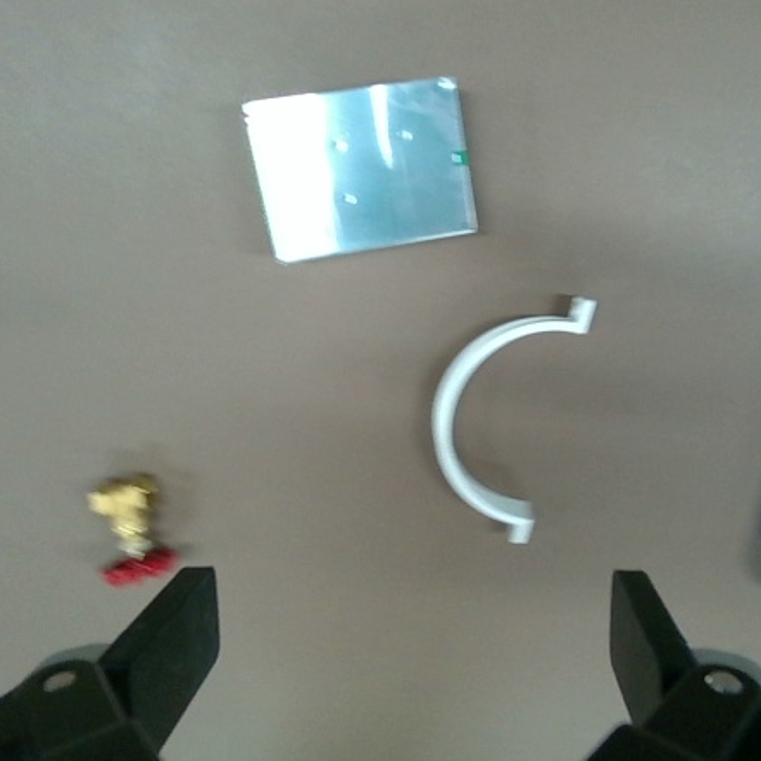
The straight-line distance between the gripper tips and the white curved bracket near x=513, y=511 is 36.9 cm.
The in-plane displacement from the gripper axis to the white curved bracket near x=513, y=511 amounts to 5.5 cm right and 9.2 cm down.
